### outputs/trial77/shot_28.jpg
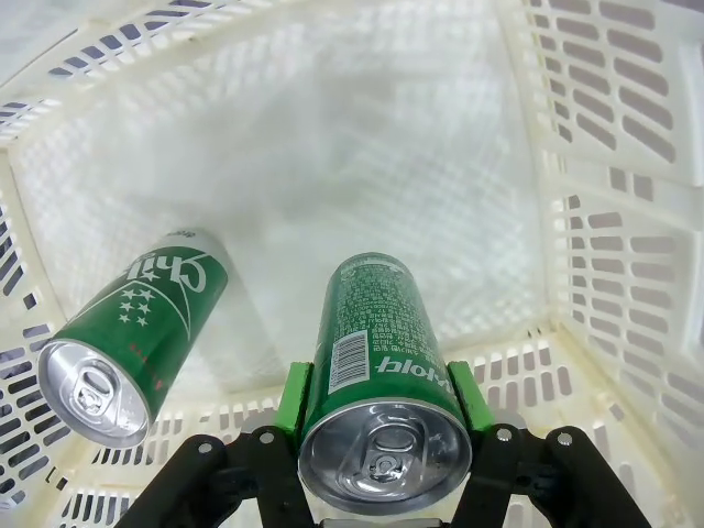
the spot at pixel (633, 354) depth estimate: 154 mm
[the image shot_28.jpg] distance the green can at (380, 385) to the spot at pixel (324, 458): 29 mm
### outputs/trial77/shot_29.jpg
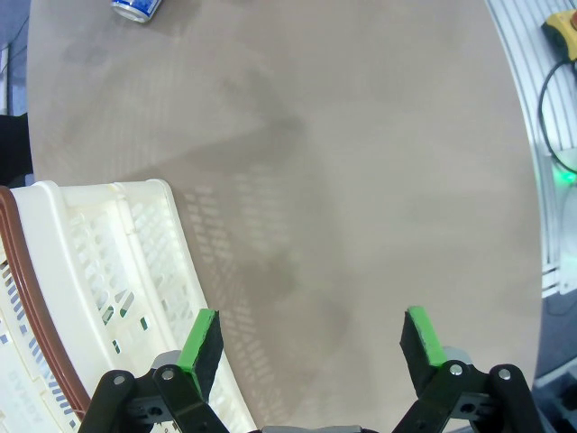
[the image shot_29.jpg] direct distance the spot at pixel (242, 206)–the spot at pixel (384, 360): 223 mm
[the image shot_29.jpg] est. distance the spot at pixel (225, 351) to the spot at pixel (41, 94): 412 mm
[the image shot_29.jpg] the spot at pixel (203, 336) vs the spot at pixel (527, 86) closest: The spot at pixel (203, 336)
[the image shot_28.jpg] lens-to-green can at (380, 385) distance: 106 mm
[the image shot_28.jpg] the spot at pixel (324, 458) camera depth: 109 mm
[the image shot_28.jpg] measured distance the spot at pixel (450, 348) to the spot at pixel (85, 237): 266 mm
